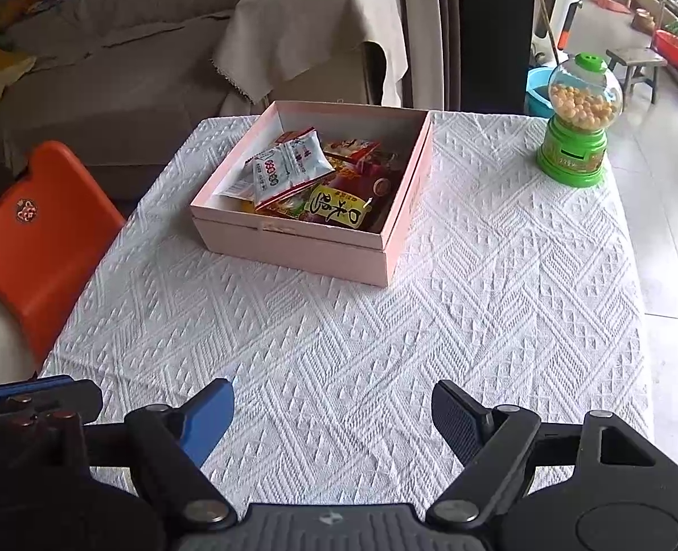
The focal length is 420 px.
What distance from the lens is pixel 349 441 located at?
30.3 cm

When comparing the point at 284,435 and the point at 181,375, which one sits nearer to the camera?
the point at 284,435

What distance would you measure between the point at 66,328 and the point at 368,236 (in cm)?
35.2

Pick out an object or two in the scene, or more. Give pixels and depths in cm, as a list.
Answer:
- orange chair [36,243]: 70.7 cm
- green candy dispenser [579,121]: 37.0 cm
- pink box [292,249]: 38.7 cm
- white-clothed table [354,346]: 35.2 cm

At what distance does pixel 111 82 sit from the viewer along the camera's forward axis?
3.515 feet

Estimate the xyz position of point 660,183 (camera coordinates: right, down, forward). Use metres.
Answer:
(1.124, -0.330, 1.146)

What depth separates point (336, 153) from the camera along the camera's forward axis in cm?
44.3

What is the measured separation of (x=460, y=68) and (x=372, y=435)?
1126 mm

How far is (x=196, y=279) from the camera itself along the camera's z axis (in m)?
0.42

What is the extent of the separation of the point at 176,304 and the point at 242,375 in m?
0.12

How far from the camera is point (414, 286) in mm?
380

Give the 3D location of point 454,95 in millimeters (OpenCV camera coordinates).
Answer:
(337, -525, 1130)

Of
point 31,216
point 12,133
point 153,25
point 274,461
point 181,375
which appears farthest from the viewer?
point 153,25

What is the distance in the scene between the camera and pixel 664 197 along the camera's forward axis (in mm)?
1108

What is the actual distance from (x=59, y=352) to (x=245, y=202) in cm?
26.7

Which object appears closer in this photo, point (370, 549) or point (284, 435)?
point (370, 549)

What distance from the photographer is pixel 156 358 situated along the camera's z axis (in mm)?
371

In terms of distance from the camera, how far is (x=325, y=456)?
29.8cm
